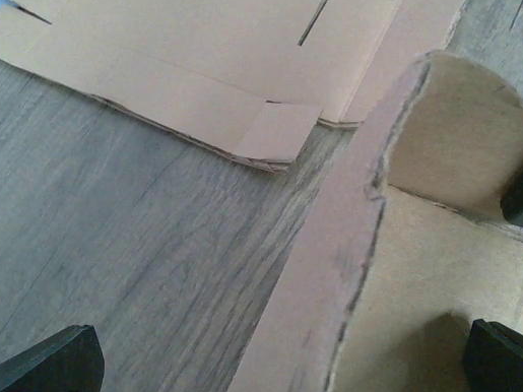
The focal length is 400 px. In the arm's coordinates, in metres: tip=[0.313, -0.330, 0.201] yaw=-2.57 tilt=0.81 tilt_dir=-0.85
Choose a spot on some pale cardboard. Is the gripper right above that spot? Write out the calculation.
Pale cardboard: pixel (352, 353)
Going straight down, the gripper lands at: (326, 351)
Gap right in the picture ~ 0.017 m
Gap up in the picture ~ -0.001 m
Picture right, in the arm's axes = (cos(yaw), sin(yaw)) = (cos(-2.57), sin(-2.57)) = (-0.841, -0.541)
Picture up, in the arm's axes = (-sin(yaw), cos(yaw)) = (0.541, -0.841)
Move = gap right * picture right + gap up * picture up = 0.017 * (-0.841, -0.541) + (-0.001) * (0.541, -0.841) = (-0.015, -0.008) m
Goal = tip + move = (0.313, -0.330) + (-0.015, -0.008) = (0.298, -0.338) m
Distance to move = sqrt((-0.015)**2 + (-0.008)**2) = 0.017 m
Lined up (within 0.02 m)? 0.017 < 0.02, so yes
